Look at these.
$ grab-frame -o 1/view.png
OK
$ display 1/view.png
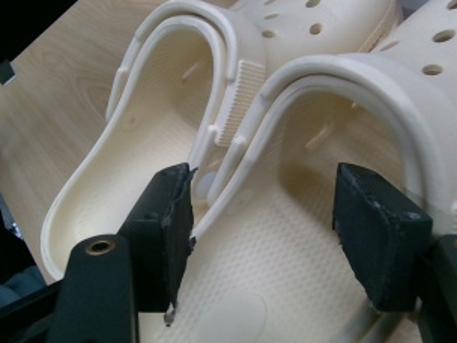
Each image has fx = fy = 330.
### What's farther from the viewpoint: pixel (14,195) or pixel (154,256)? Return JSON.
{"estimate": "pixel (14,195)"}

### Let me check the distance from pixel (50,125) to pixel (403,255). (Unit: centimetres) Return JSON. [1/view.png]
{"estimate_cm": 34.1}

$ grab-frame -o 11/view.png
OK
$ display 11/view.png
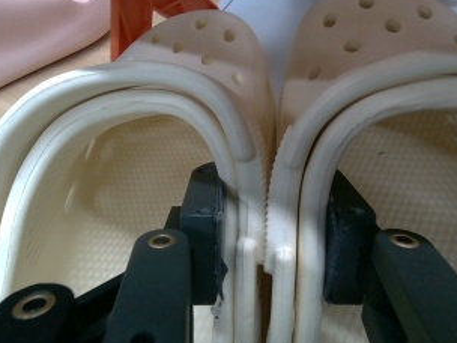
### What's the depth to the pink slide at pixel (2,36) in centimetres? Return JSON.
{"estimate_cm": 26.6}

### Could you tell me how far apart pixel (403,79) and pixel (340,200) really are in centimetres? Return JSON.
{"estimate_cm": 3.1}

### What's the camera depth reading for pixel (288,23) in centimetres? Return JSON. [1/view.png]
{"estimate_cm": 15.6}

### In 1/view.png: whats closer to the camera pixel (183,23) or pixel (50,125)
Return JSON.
{"estimate": "pixel (183,23)"}

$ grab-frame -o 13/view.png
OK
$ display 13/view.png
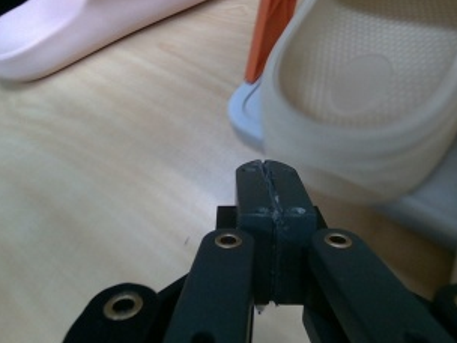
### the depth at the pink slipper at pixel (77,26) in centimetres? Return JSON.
{"estimate_cm": 27.0}

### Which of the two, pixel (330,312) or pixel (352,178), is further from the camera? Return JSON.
{"estimate": "pixel (352,178)"}

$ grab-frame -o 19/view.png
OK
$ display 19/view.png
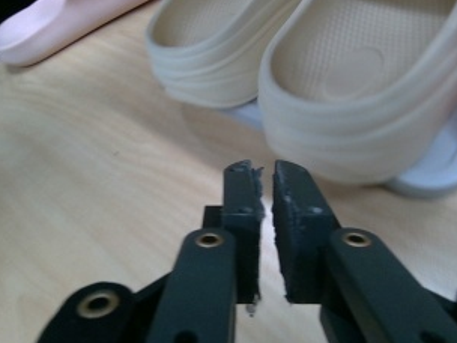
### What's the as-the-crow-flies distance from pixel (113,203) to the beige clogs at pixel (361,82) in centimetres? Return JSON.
{"estimate_cm": 17.3}

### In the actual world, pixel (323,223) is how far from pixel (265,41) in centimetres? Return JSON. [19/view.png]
{"estimate_cm": 14.7}

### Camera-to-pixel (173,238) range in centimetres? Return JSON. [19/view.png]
{"estimate_cm": 19.6}

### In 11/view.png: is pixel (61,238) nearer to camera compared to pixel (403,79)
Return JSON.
{"estimate": false}

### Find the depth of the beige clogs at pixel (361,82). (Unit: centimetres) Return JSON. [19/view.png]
{"estimate_cm": 15.9}

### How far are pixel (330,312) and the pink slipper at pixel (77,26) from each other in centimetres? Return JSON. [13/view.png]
{"estimate_cm": 29.1}

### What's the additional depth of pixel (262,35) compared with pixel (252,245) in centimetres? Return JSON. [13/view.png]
{"estimate_cm": 11.6}

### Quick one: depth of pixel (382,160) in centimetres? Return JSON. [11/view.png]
{"estimate_cm": 16.8}

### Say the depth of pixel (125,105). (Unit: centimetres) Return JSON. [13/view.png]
{"estimate_cm": 24.3}

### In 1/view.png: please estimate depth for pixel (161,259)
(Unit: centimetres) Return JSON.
{"estimate_cm": 7.7}

